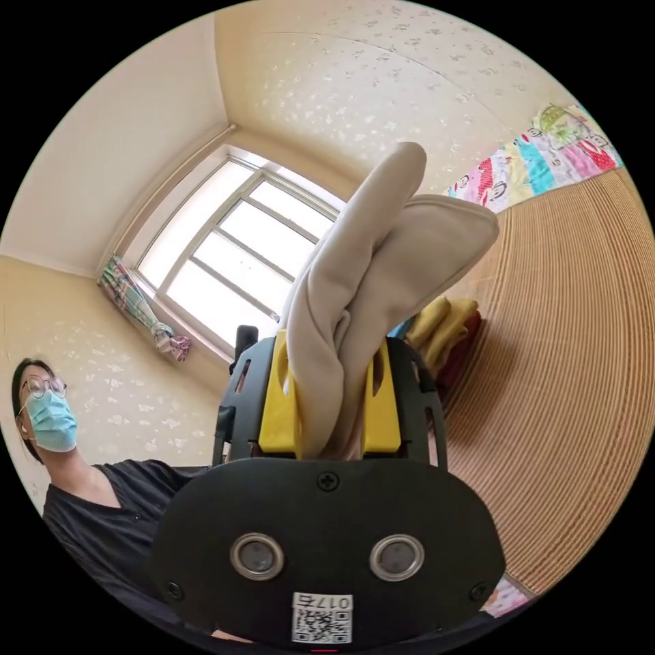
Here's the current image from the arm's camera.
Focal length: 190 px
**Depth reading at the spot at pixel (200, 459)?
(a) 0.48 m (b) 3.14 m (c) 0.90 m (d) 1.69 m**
c

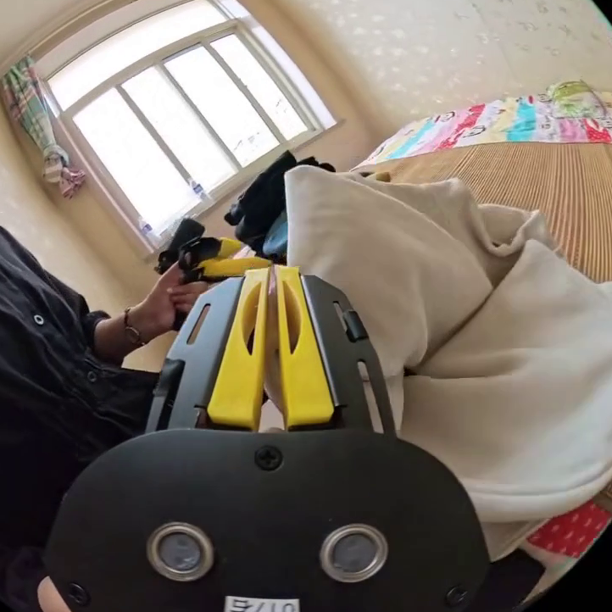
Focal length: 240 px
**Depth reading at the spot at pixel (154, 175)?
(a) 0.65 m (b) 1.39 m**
b

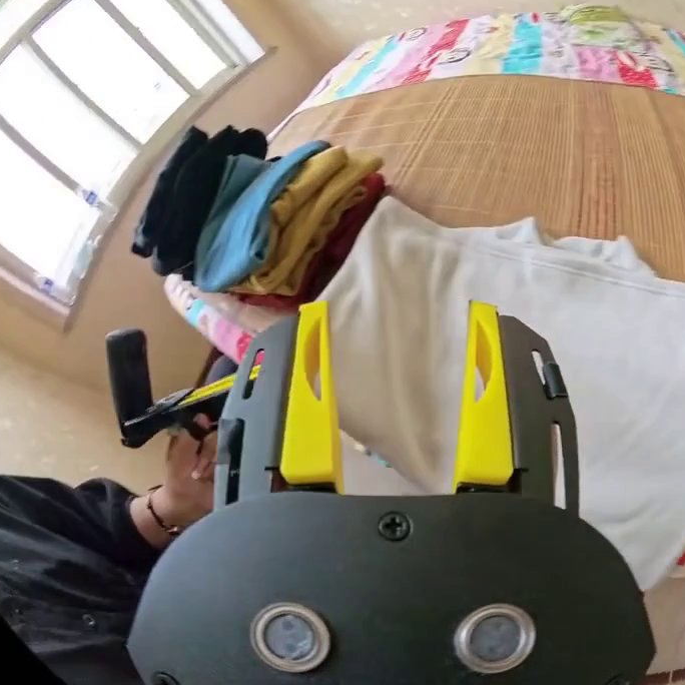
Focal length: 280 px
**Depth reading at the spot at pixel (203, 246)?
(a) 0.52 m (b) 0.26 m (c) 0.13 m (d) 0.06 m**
a

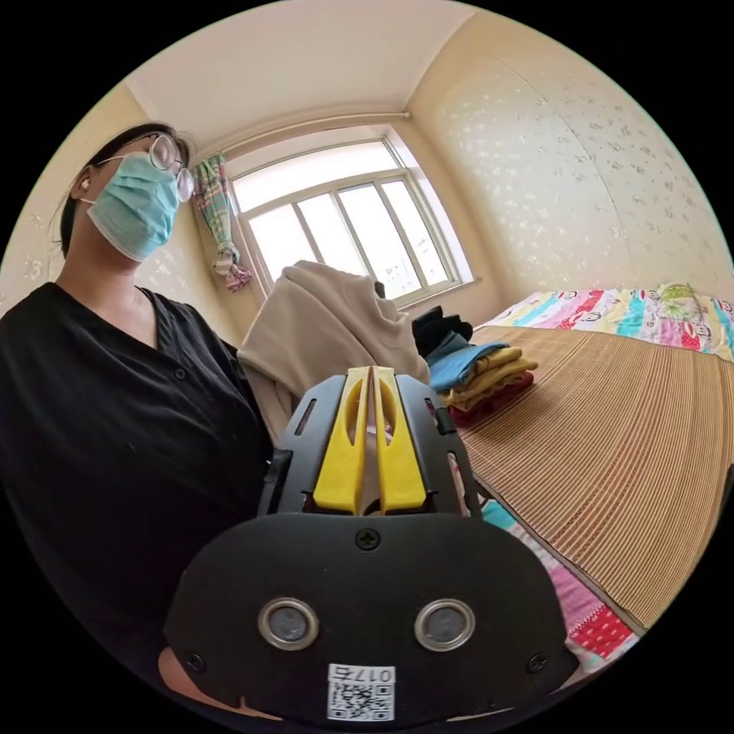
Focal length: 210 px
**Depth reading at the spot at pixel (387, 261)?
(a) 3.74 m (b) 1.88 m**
b

